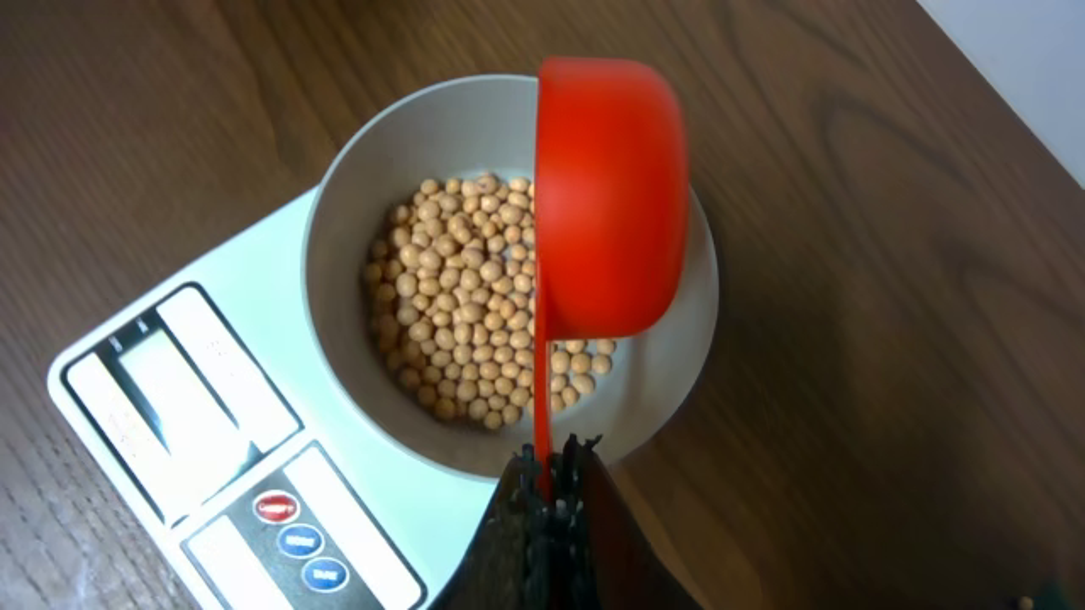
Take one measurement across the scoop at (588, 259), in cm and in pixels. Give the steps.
Real size ≈ 2.8 cm
Edges: (538, 259), (682, 260)
Size in the image = sqrt((682 - 538)^2 + (260 - 259)^2) = 144 px
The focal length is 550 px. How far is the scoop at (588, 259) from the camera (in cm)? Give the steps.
Depth = focal length * real size / size in the image = 550 * 2.8 / 144 = 10.7 cm
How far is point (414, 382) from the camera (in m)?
0.18
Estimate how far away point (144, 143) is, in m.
0.23
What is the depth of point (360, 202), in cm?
16.7
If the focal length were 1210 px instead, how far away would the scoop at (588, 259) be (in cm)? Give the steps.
Depth = focal length * real size / size in the image = 1210 * 2.8 / 144 = 23.5 cm
